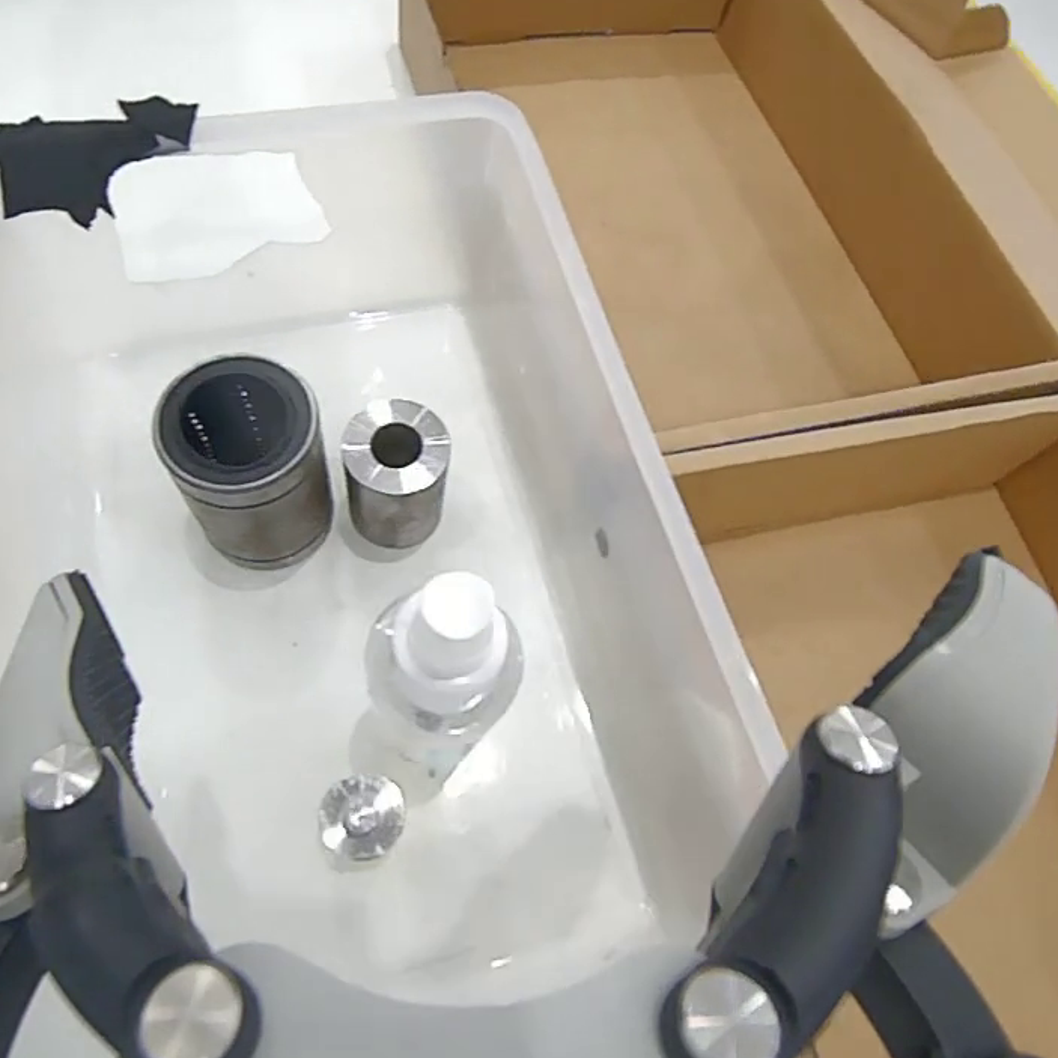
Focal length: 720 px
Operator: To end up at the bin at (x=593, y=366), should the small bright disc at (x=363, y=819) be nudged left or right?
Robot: Right.
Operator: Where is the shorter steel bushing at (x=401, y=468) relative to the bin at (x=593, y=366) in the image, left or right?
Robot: Left.
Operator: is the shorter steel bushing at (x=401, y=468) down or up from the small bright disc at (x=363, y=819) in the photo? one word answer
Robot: Up.
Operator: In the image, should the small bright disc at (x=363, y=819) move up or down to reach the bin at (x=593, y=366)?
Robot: Up.
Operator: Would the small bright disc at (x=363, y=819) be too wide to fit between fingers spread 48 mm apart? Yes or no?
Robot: No.
